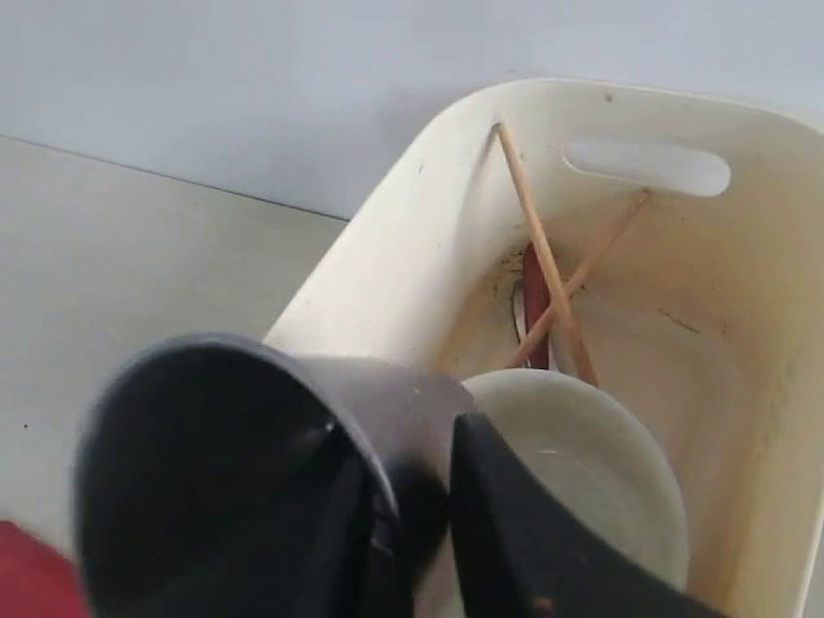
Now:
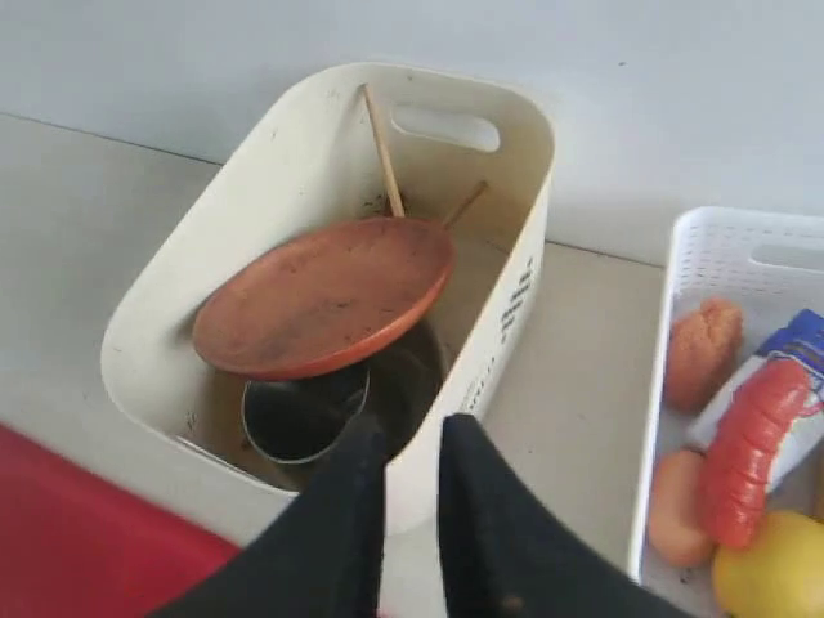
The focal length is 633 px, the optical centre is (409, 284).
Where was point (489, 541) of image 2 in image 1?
on the gripper
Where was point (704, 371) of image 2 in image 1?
out of view
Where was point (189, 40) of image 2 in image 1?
[302, 58]
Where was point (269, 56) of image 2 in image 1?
[406, 74]
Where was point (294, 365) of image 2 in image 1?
hidden
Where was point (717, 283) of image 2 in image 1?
out of view
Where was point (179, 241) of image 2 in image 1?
[308, 307]
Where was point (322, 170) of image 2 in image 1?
[466, 218]
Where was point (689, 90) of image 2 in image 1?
out of view
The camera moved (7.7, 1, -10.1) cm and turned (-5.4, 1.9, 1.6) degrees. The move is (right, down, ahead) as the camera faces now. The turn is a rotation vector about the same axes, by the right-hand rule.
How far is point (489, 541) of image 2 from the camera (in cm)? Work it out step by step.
In image 1: it moves with the camera, so can't triangulate
Depth by eye ≈ 7.6 cm
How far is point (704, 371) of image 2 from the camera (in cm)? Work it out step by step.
In image 1: out of view, so can't triangulate
Depth by eye ≈ 37.0 cm
